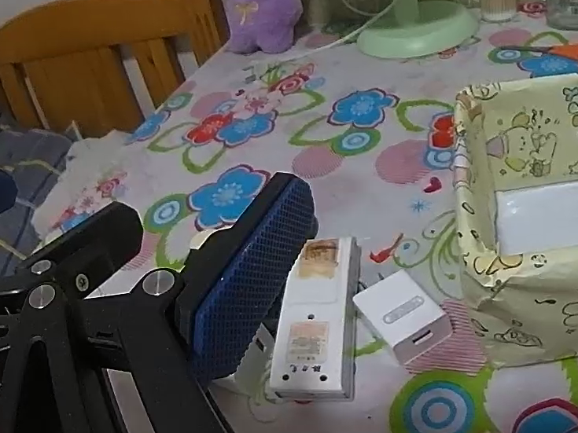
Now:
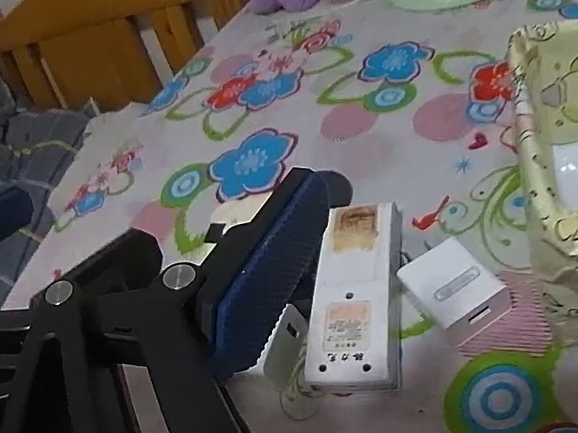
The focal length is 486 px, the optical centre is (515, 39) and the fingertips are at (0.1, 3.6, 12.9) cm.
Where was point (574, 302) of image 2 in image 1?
[498, 328]
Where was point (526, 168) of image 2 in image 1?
[458, 213]
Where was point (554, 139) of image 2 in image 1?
[497, 186]
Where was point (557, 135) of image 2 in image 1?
[500, 182]
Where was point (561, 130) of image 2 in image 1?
[505, 178]
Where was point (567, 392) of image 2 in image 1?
[496, 407]
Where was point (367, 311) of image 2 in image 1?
[325, 330]
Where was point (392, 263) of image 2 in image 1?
[349, 290]
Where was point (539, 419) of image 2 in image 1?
[471, 429]
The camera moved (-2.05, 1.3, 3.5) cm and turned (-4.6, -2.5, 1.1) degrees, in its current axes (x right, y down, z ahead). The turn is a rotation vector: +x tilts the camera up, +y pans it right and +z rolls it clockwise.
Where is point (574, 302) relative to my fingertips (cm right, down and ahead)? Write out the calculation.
Match in image 1: (498, 328)
Lens distortion: too large to triangulate
Depth ≈ 17.6 cm
Right of the camera ≈ 2.4 cm
Down from the camera ≈ 10.8 cm
Offset = (right, down, depth) − fingertips = (2.4, 10.8, 17.6) − (0.1, 3.6, 12.9) = (2.3, 7.2, 4.7) cm
Is that point where the fingertips would close? no
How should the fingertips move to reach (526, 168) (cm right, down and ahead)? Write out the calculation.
Match in image 1: (458, 213)
Lens distortion: too large to triangulate
Depth ≈ 18.4 cm
Right of the camera = (x − centre x) × depth / focal length = (526 − 515) × 18.4 / 486 = 0.4 cm
Down from the camera = (y − centre y) × depth / focal length = (168 − 39) × 18.4 / 486 = 4.9 cm
Offset = (right, down, depth) − fingertips = (0.4, 4.9, 18.4) − (0.1, 3.6, 12.9) = (0.3, 1.3, 5.5) cm
Is that point where the fingertips would close? no
